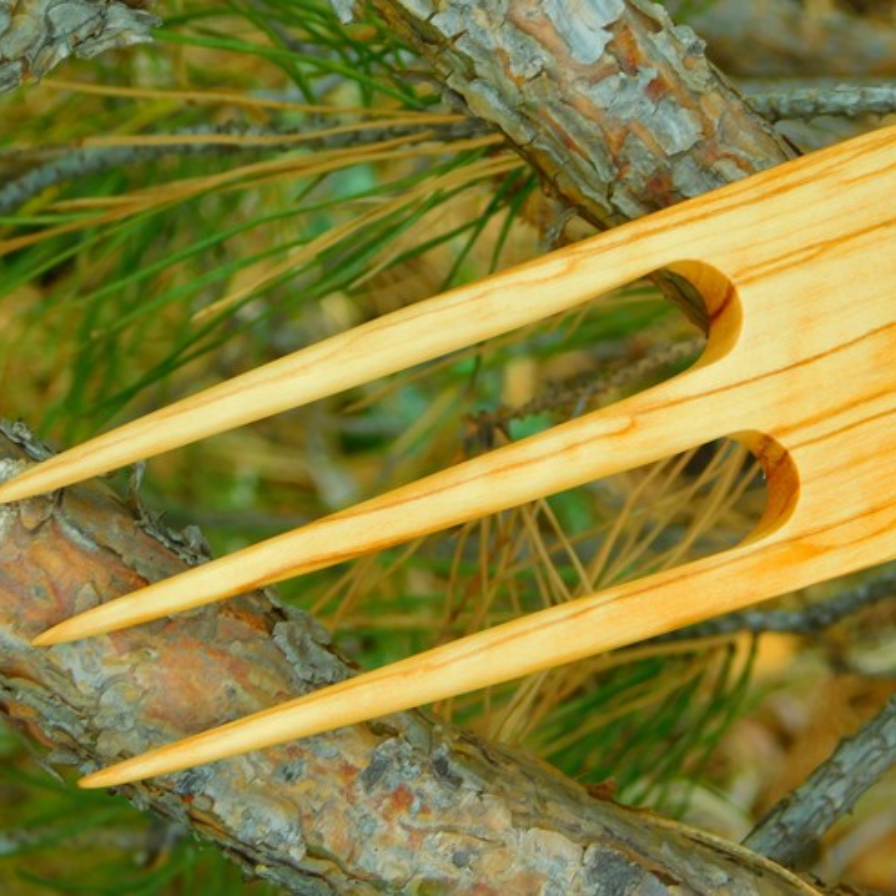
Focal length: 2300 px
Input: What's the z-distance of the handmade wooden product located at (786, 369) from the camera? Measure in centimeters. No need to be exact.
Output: About 27 centimeters.
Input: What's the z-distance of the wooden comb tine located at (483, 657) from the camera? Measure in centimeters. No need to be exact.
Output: About 26 centimeters.
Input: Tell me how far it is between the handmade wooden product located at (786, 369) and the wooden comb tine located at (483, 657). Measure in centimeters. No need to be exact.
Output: It's about 5 centimeters.
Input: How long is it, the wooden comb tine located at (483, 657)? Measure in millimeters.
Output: 87 millimeters end to end.
